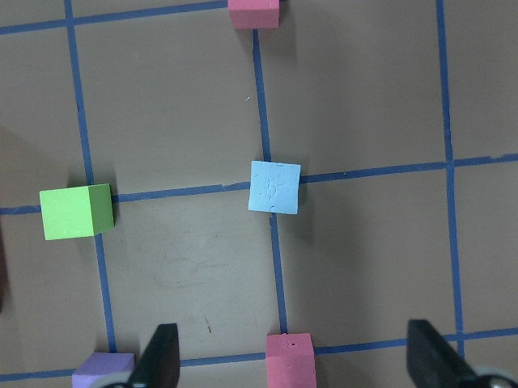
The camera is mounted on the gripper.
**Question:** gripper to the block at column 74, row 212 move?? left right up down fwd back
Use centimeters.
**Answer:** left by 23.7 centimetres, up by 0.5 centimetres and forward by 28.9 centimetres

